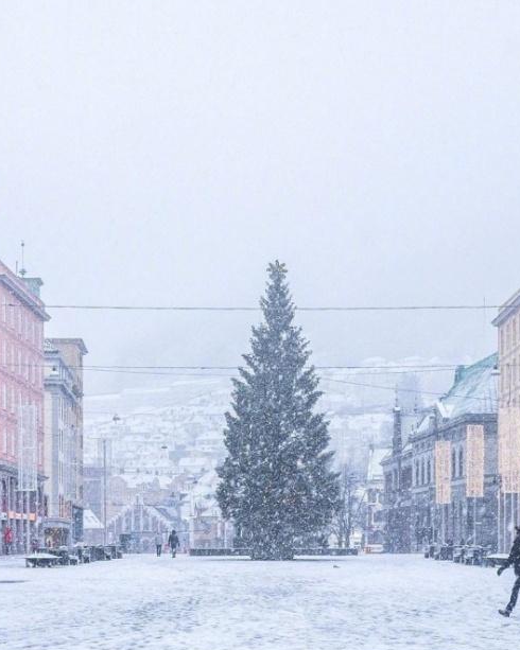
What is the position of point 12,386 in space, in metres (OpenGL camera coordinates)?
(-14.16, -3.52, -77.59)

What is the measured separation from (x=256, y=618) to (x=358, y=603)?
495 cm

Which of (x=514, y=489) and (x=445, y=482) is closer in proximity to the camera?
(x=514, y=489)

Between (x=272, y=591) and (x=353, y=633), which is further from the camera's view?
(x=272, y=591)

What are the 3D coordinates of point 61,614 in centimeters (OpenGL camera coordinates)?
(-331, -482, -2256)

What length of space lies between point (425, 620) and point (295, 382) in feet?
151

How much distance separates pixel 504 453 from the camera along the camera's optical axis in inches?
2637

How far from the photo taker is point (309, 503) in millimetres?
64240

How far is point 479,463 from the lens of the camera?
240ft

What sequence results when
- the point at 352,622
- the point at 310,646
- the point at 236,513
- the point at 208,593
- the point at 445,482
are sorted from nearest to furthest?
the point at 310,646
the point at 352,622
the point at 208,593
the point at 236,513
the point at 445,482

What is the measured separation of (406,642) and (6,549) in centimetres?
5836

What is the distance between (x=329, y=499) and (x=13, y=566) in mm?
17205

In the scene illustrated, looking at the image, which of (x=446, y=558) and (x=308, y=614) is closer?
(x=308, y=614)

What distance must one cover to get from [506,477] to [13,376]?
28802mm

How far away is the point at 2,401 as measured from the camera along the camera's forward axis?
243 feet

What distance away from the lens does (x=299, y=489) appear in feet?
211

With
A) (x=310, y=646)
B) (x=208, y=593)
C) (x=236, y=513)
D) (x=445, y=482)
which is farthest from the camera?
(x=445, y=482)

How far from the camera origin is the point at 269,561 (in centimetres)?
6274

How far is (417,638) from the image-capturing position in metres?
17.1

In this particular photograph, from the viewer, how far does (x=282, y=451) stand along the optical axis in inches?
2569

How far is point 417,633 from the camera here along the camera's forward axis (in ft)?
59.1

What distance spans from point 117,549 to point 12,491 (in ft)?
22.1

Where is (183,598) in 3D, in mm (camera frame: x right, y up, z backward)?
(-1533, -5456, -27004)
